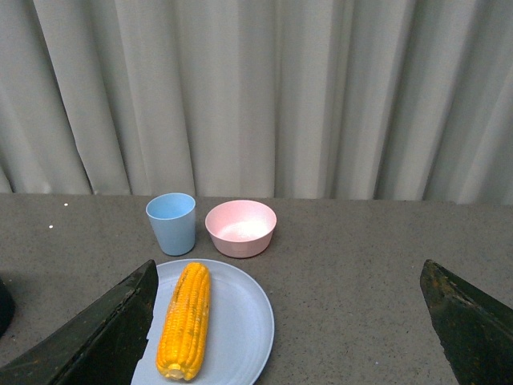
toward the bowl near (x=241, y=224), the camera-relative depth direction for the corn near (x=180, y=352): farther
Relative to the cup near (x=173, y=233), the corn near (x=180, y=352) in camera depth is closer.
The vertical direction in the picture that takes the corn near (x=180, y=352) to the cup near (x=173, y=233) is up.
